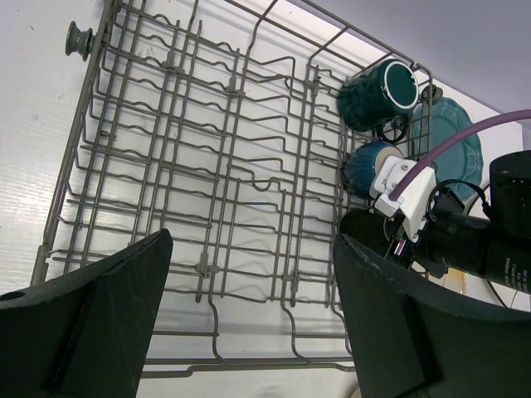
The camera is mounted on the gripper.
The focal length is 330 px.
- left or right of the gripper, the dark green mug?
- Right
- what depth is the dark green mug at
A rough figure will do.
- Around 45 centimeters
